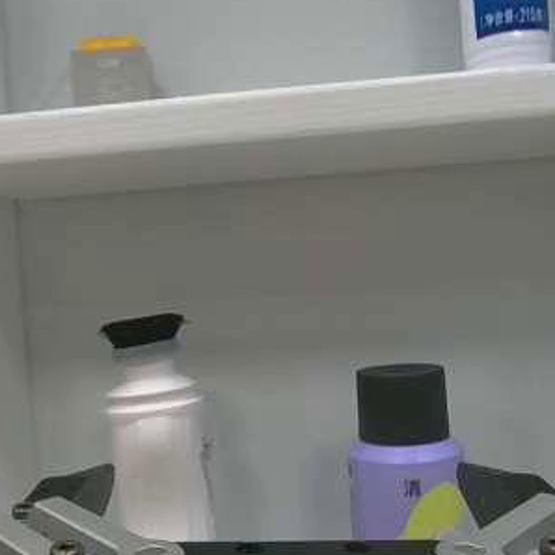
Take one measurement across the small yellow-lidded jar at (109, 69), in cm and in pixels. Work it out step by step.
Actual size ≈ 3.5 cm
Edge pixels: (69, 73), (151, 65)
Apparent size = √((151 − 69)² + (73 − 65)²) = 82 px
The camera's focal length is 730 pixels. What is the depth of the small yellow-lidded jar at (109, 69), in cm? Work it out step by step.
Depth = focal length × actual size / apparent size = 730 × 3.5 / 82 = 31.2 cm
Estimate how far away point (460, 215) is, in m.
0.33
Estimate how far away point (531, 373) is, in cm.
33.4
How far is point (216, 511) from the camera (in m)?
0.35
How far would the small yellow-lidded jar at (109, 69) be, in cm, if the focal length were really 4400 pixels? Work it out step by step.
Depth = focal length × actual size / apparent size = 4400 × 3.5 / 82 = 187.8 cm
